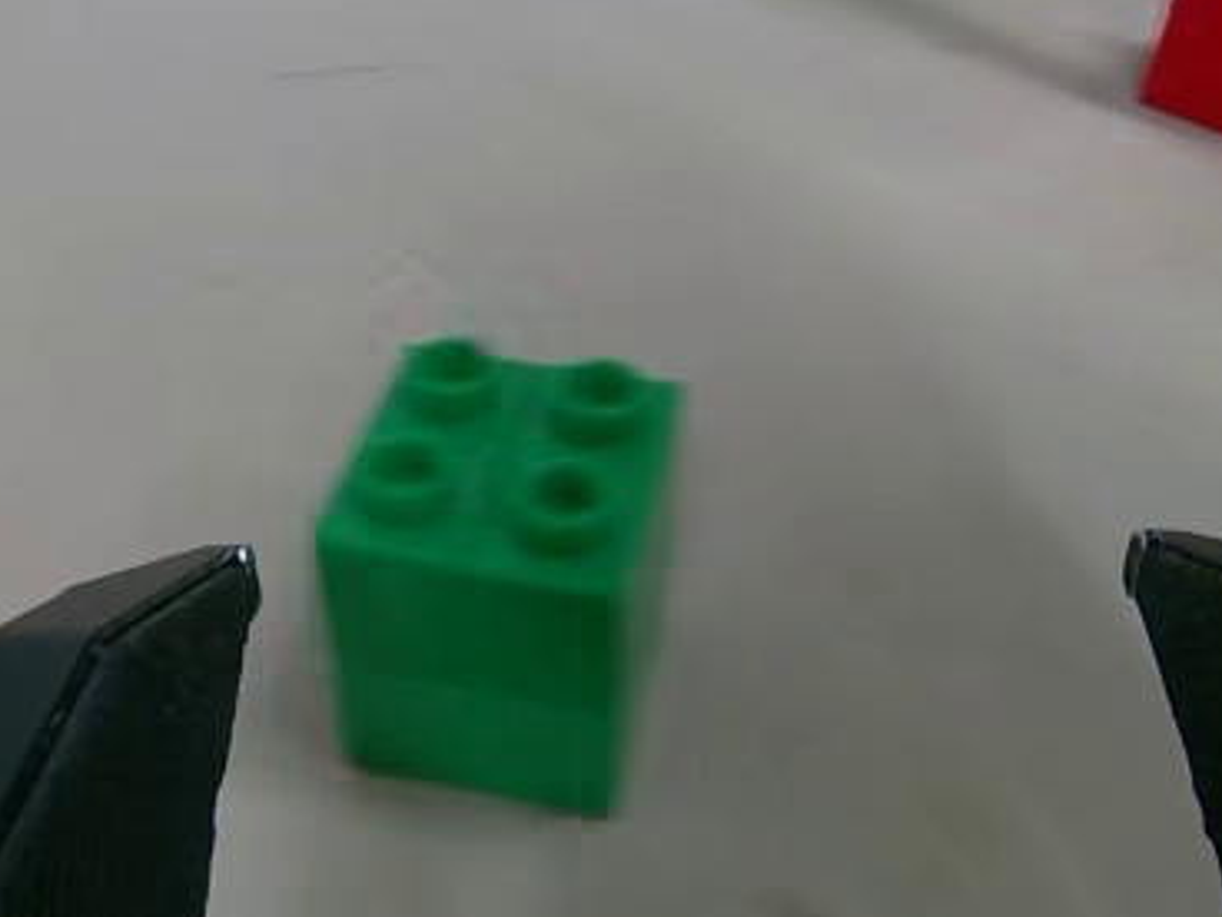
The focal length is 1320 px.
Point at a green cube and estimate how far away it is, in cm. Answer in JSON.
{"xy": [496, 523], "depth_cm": 12.3}
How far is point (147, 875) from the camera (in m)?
0.08
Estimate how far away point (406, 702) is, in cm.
13.3
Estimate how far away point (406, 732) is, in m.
0.14
